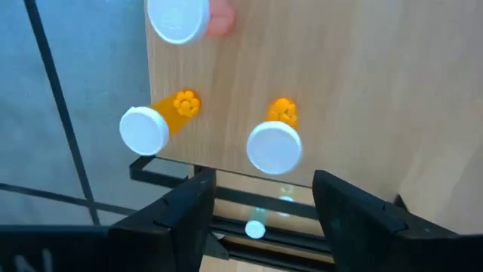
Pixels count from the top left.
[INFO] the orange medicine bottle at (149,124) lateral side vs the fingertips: left
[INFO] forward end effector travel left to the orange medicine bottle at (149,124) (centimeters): 2.8
